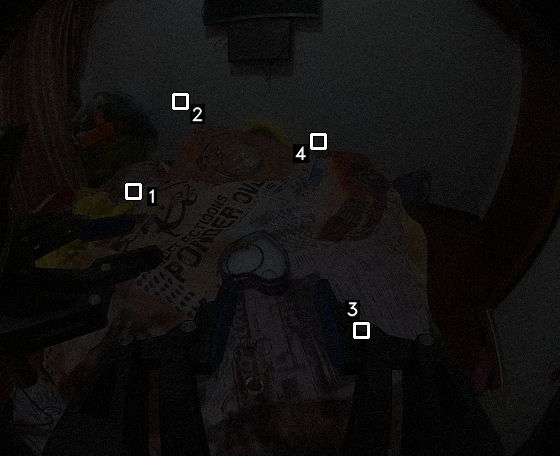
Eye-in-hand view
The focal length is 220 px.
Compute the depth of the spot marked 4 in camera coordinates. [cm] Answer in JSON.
{"answer_cm": 135}
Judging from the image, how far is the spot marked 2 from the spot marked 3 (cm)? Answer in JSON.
{"answer_cm": 172}
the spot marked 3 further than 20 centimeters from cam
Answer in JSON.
{"answer": false}
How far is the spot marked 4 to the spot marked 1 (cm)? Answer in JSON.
{"answer_cm": 116}
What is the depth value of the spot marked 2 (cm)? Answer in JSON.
{"answer_cm": 128}
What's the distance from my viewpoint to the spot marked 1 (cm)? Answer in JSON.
{"answer_cm": 87}
